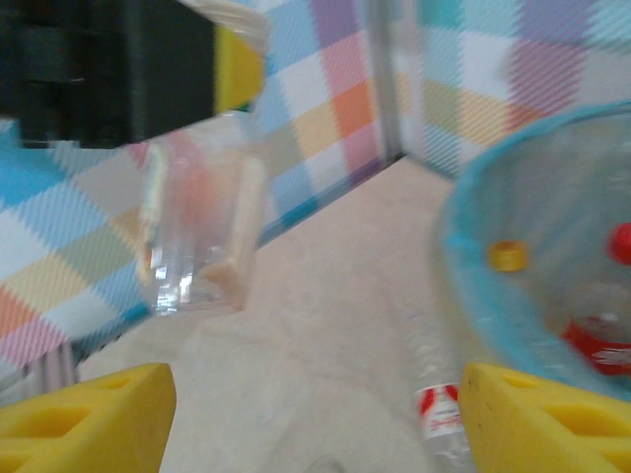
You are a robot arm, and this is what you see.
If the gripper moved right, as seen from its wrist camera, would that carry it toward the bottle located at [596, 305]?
Yes.
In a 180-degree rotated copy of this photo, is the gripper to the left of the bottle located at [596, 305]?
No.
